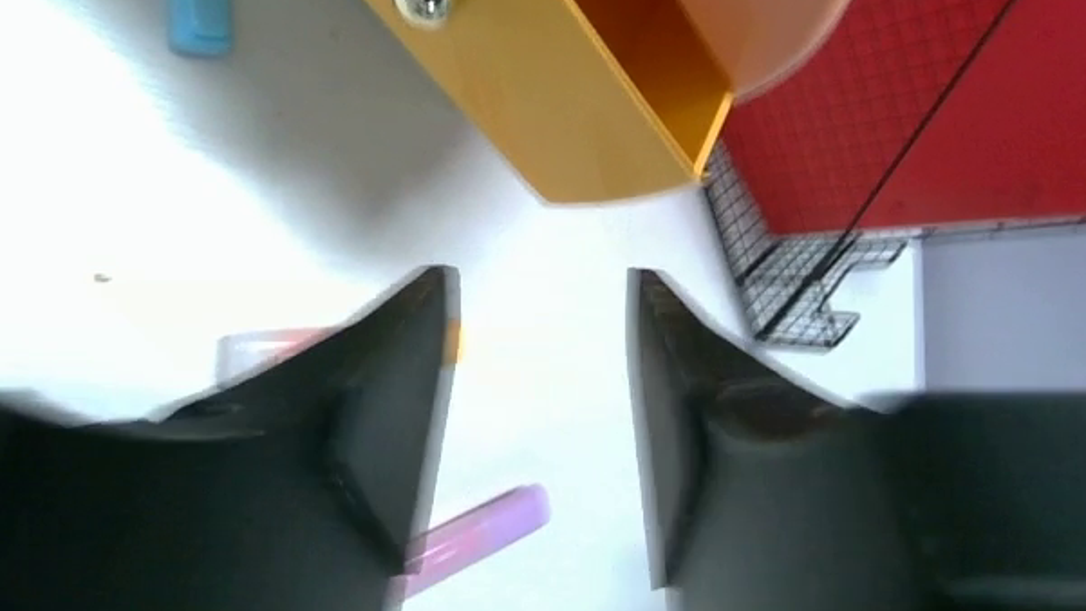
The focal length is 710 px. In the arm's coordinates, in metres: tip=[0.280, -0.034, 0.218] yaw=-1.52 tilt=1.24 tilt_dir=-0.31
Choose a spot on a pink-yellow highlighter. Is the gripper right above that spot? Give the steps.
Pink-yellow highlighter: pixel (515, 514)
Where the gripper would land: (194, 313)
Offset right in the image ≈ 0.169 m
Offset up in the image ≈ -0.102 m
Image right, in the arm's axes = (cos(yaw), sin(yaw)) = (cos(-1.52), sin(-1.52)) = (0.051, -0.999)
Image up, in the arm's axes = (-sin(yaw), cos(yaw)) = (0.999, 0.051)
Move = offset right · image right + offset up · image up = 0.169 · (0.051, -0.999) + (-0.102) · (0.999, 0.051) = (-0.093, -0.174) m
Goal = tip + move = (0.280, -0.034) + (-0.093, -0.174) = (0.187, -0.208) m
Length of the move = √((-0.093)² + (-0.174)²) = 0.197 m
Lined up (within 0.02 m)? 0.197 ≥ 0.02, so no
